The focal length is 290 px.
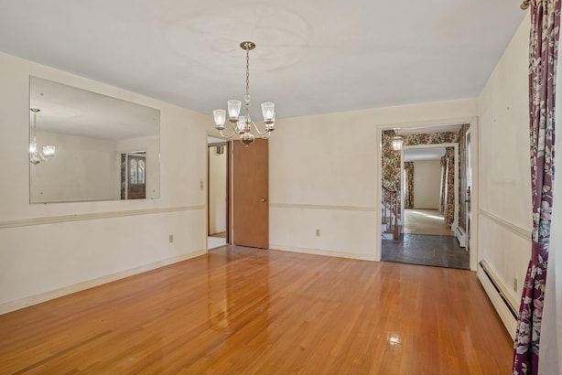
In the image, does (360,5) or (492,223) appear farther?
(492,223)

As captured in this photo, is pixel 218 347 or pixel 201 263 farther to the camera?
pixel 201 263

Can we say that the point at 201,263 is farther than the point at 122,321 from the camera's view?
Yes

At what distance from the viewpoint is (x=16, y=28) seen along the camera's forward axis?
2308 mm

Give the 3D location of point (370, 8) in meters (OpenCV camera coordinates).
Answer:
(0.62, -1.25, 2.05)

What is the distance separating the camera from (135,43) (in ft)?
8.33

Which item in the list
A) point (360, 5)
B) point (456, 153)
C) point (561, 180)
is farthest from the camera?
point (456, 153)

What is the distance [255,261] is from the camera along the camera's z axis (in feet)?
15.3

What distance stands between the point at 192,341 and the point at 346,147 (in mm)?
3645

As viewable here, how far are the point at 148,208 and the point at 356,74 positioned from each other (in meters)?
3.27

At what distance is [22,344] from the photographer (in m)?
2.22

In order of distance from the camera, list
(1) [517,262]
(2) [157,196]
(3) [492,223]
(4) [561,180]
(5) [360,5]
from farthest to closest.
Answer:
(2) [157,196] > (3) [492,223] > (1) [517,262] > (5) [360,5] > (4) [561,180]

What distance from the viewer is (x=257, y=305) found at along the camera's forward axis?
2931mm

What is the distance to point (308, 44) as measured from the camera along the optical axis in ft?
8.40

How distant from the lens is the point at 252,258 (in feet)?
15.9

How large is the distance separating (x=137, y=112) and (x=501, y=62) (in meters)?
4.26

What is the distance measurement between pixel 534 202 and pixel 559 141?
364mm

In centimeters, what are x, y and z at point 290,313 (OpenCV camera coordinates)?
(9, 118, 276)

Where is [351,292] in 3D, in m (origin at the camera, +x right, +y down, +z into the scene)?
(0.80, 1.18, 3.31)

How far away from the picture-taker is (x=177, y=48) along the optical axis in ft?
8.65

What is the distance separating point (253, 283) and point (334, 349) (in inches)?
63.4

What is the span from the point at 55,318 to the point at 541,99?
12.9 ft

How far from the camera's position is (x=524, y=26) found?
221 cm
